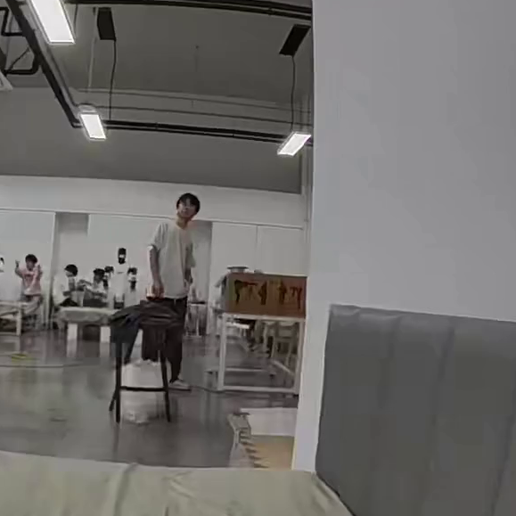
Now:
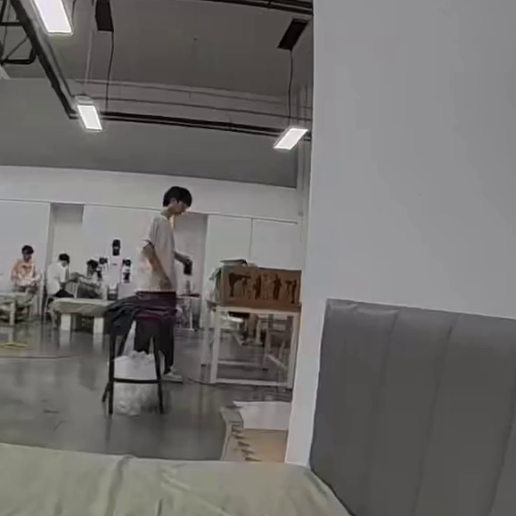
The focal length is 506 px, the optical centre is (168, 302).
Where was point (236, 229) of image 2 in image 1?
[241, 236]
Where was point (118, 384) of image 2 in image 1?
[125, 392]
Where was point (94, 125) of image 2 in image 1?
[98, 133]
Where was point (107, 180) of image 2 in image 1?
[111, 188]
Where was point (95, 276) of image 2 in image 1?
[102, 285]
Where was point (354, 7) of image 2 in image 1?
[352, 13]
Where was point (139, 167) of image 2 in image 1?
[143, 176]
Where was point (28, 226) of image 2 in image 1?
[32, 236]
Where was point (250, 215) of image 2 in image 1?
[255, 221]
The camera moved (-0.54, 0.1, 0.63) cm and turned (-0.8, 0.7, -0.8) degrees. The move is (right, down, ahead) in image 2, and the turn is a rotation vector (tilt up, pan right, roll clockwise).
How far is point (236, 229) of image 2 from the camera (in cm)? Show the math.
In image 1: (241, 236)
Lens distortion: small
Without the rotation = (241, 236) rotated by (0.8, -0.7, 0.8) degrees = (236, 230)
Parallax in y = 230 − 229 = 1 px, too small to triangulate
Depth ≈ 741.8 cm
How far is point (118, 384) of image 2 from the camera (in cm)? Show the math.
In image 1: (125, 392)
Lens distortion: small
Without the rotation = (125, 392) rotated by (0.8, -0.7, 0.8) degrees = (118, 384)
Parallax in x = 118 − 118 = 0 px, too small to triangulate
Depth ≈ 321.4 cm
